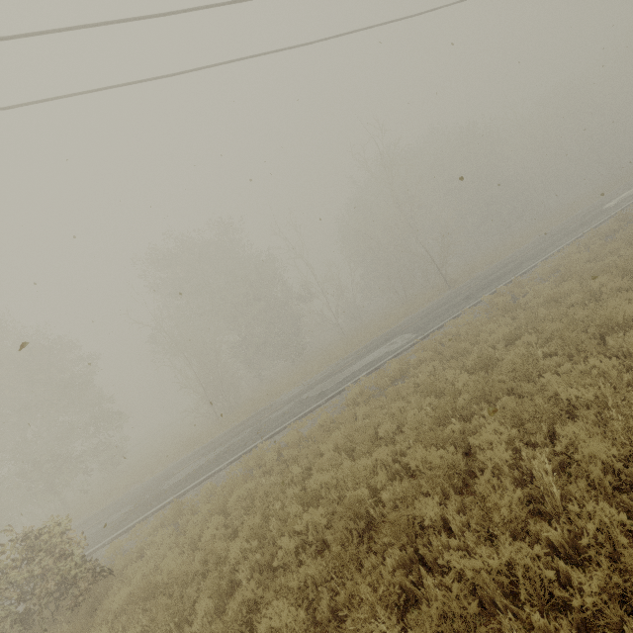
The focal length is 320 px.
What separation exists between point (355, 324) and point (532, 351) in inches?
1292

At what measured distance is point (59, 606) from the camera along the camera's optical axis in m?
8.62

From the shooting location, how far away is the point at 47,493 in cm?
2241

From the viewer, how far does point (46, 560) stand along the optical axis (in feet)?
27.1

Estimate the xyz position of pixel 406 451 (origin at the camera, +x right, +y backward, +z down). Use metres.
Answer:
(2.01, -7.11, 3.03)

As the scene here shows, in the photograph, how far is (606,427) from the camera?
4.55 meters

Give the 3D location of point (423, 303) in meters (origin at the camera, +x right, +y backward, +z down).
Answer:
(9.21, -27.17, -1.15)

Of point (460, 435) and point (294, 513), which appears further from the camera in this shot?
point (294, 513)

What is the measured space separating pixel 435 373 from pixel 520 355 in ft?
9.24

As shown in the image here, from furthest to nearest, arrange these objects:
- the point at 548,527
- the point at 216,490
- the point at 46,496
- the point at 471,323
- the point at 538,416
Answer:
the point at 46,496 → the point at 471,323 → the point at 216,490 → the point at 538,416 → the point at 548,527

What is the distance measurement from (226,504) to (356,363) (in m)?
10.0

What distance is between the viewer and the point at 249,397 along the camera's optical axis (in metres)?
29.0

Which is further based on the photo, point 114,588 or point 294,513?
point 114,588

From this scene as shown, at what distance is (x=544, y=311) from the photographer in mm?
10008

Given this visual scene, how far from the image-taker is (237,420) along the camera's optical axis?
2203cm

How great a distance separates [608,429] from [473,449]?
205cm

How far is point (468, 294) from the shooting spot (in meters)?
19.1

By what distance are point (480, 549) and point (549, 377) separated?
13.0 feet

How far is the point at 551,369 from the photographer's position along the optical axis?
273 inches

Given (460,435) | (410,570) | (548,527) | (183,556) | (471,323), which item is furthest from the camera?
(471,323)

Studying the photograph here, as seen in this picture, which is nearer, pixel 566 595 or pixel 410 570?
pixel 566 595
